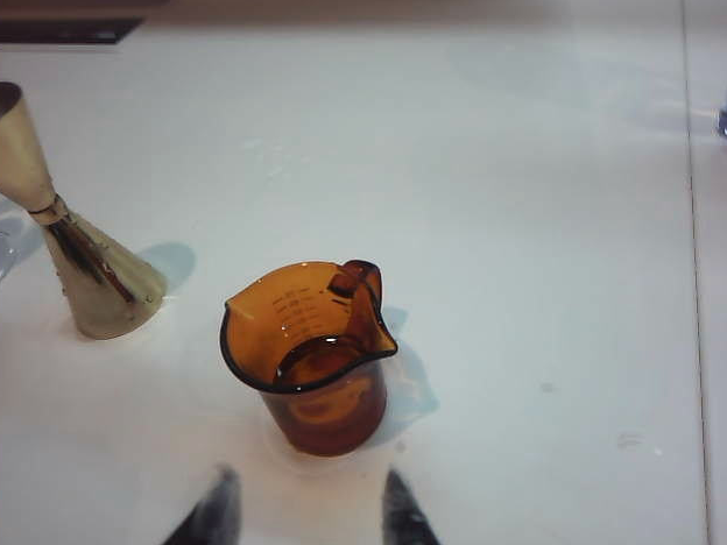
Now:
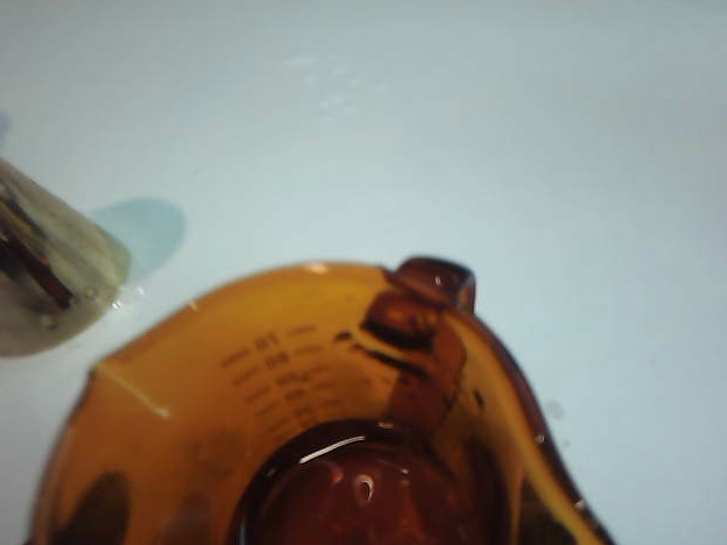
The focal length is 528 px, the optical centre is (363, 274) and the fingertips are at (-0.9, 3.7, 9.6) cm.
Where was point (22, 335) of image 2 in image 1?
[115, 324]
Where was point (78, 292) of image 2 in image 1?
[143, 299]
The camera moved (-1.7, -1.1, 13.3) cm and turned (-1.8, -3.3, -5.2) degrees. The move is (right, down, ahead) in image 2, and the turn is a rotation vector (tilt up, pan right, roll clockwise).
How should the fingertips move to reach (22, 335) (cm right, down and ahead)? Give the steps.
In image 1: (115, 324)
Lens distortion: small
Without the rotation = (115, 324) rotated by (1.8, 3.3, 5.2) degrees = (149, 286)
Parallax in x = 149 - 22 = 127 px
Pixels from centre = 149 - 363 = -214 px
Depth = (focal length * move right - pixels from centre * move ahead) / parallax = (528 * (-1.7) - (-214) * 13.3) / 127 = (-897.6 - (-2846.2)) / 127 = 1948.6 / 127 = 15.3 cm
Right of the camera = (x - centre x) * depth / focal length = (22 - 363) * 15.3 / 528 = -9.9 cm
Down from the camera = (y - centre y) * depth / focal length = (335 - 274) * 15.3 / 528 = 1.8 cm
From the fingertips = (right, down, depth) - fingertips = (-9.9, 1.8, 15.3) - (-0.9, 3.7, 9.6) = (-9.0, -1.9, 5.7) cm
Would the fingertips close on that exact spot? no
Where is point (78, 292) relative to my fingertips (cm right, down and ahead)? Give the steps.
In image 1: (143, 299)
Lens distortion: small
Without the rotation = (143, 299) rotated by (1.8, 3.3, 5.2) degrees = (177, 264)
Parallax in x = 177 - 78 = 99 px
Pixels from centre = 177 - 363 = -186 px
Depth = (focal length * move right - pixels from centre * move ahead) / parallax = (528 * (-1.7) - (-186) * 13.3) / 99 = (-897.6 - (-2473.8)) / 99 = 1576.2 / 99 = 15.9 cm
Right of the camera = (x - centre x) * depth / focal length = (78 - 363) * 15.9 / 528 = -8.6 cm
Down from the camera = (y - centre y) * depth / focal length = (292 - 274) * 15.9 / 528 = 0.5 cm
From the fingertips = (right, down, depth) - fingertips = (-8.6, 0.5, 15.9) - (-0.9, 3.7, 9.6) = (-7.7, -3.2, 6.3) cm
Would the fingertips close on that exact spot? no
